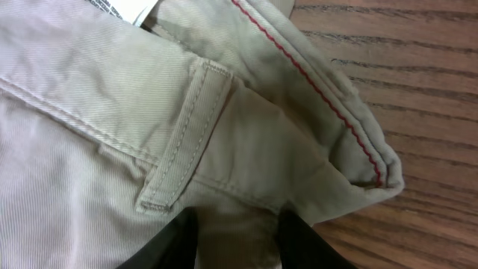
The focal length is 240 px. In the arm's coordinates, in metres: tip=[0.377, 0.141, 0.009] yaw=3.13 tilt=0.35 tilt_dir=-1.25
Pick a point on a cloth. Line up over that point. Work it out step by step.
Cloth: at (205, 116)
Where the gripper would land: (237, 217)
Offset right in the image ≈ -0.013 m
Offset up in the image ≈ 0.041 m
Image right, in the arm's axes = (cos(yaw), sin(yaw)) = (cos(3.13), sin(3.13)) = (-1.000, 0.012)
Image up, in the arm's axes = (-sin(yaw), cos(yaw)) = (-0.012, -1.000)
Move = offset right * image right + offset up * image up = -0.013 * (-1.000, 0.012) + 0.041 * (-0.012, -1.000) = (0.013, -0.041) m
Goal = tip + move = (0.377, 0.141) + (0.013, -0.041) = (0.390, 0.100) m
Distance to move = sqrt(0.013^2 + (-0.041)^2) = 0.043 m
Lined up to begin with (within 0.02 m)? 0.043 >= 0.02, so no
